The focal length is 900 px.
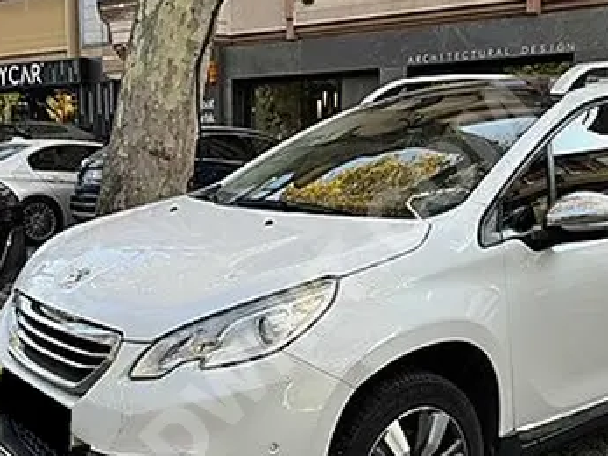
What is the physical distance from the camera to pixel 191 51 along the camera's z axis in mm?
6579

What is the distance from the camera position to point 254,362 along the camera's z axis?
245 cm

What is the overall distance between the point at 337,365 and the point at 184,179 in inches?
176

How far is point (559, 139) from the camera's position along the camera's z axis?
3.37m

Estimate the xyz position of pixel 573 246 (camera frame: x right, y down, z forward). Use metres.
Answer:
(0.97, 0.07, 3.22)

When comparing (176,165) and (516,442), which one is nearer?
(516,442)

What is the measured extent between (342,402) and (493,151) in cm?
124

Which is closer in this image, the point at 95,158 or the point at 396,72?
the point at 95,158

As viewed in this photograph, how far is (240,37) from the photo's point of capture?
1587cm

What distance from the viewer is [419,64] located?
13.6 metres

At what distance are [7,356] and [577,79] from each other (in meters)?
2.46

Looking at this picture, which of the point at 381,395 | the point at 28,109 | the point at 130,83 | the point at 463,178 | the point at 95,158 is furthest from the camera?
the point at 28,109

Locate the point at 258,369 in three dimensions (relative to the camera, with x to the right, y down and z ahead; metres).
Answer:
(-0.12, 0.39, 2.45)

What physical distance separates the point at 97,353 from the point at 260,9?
13547mm

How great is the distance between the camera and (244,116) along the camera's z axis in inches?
639

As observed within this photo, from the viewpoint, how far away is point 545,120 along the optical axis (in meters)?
3.37

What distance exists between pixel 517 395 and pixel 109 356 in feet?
4.60

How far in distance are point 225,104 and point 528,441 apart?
13.5m

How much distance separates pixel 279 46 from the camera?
50.2 feet

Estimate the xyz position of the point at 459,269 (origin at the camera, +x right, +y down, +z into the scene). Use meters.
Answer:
(0.50, 0.13, 2.87)

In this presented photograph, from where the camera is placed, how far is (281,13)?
1530cm

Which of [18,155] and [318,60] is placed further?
[318,60]

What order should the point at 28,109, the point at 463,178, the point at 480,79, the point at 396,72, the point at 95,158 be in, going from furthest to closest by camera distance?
the point at 28,109 → the point at 396,72 → the point at 95,158 → the point at 480,79 → the point at 463,178
